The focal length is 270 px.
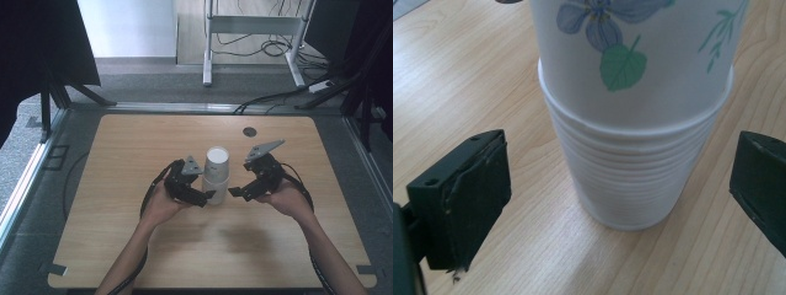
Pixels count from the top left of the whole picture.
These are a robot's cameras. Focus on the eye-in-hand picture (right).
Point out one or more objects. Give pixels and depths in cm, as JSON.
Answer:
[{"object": "smooth wood-grain table", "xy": [436, 74], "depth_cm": 26.8}]

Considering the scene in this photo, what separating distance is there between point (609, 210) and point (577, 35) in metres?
0.105

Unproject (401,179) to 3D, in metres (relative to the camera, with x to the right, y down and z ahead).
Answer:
(-0.141, 0.025, 0.208)

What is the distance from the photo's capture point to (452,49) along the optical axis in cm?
28.6

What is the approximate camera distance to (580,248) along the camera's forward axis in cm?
16.8

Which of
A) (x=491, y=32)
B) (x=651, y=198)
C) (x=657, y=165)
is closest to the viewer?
(x=657, y=165)

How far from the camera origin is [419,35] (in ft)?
1.002

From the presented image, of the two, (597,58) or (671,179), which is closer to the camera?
(597,58)

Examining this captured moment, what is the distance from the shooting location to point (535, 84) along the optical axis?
0.248m

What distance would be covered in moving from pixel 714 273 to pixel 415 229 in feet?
0.502

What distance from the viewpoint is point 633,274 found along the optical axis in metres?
0.156

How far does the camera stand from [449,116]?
237 millimetres

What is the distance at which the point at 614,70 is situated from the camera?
0.072 m

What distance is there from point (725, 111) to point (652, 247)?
0.126m

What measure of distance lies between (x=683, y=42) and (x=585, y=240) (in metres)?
0.138

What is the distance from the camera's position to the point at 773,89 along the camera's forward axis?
0.219 meters

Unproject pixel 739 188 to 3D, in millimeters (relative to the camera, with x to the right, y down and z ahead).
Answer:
(54, 15, 93)

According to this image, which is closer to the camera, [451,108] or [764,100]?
[764,100]
